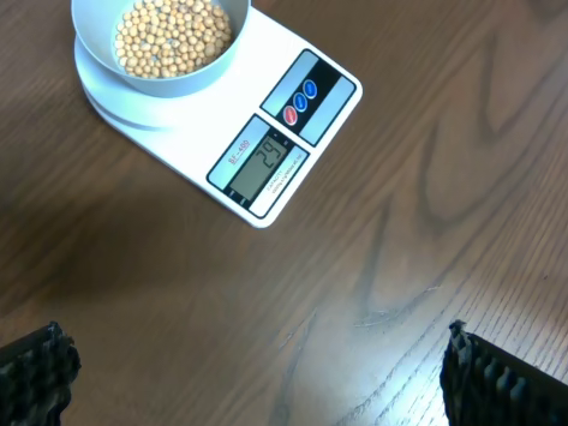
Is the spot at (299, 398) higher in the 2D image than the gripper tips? no
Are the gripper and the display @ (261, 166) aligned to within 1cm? no
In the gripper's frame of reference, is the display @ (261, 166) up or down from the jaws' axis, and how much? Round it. down by 3cm
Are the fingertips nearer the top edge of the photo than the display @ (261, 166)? no
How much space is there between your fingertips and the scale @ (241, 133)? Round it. 23cm
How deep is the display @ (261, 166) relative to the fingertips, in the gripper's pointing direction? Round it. 22cm
